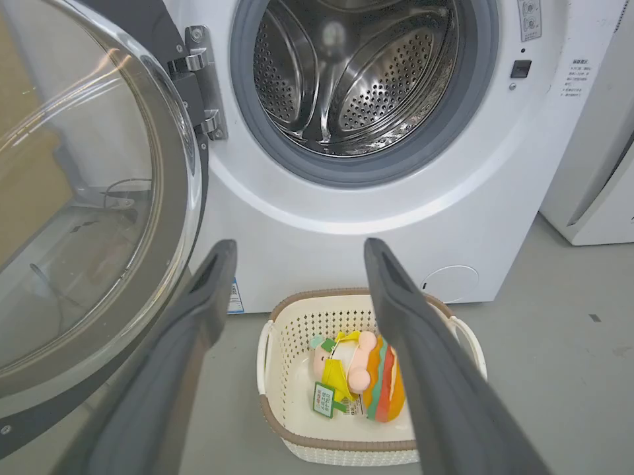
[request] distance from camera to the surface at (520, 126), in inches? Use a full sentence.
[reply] The surface at (520, 126) is at a depth of 17.9 inches.
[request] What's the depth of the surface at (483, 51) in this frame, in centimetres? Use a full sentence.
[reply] The depth of the surface at (483, 51) is 39.5 centimetres.
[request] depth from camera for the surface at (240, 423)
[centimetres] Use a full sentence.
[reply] The estimated depth of the surface at (240, 423) from the camera is 54.3 centimetres.
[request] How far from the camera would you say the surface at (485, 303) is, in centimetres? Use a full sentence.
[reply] The z-distance from the camera to the surface at (485, 303) is 72.0 centimetres.
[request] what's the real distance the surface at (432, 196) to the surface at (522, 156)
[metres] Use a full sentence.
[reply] Between the surface at (432, 196) and the surface at (522, 156), the distance is 0.137 metres.
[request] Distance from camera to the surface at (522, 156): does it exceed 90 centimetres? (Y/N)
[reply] N
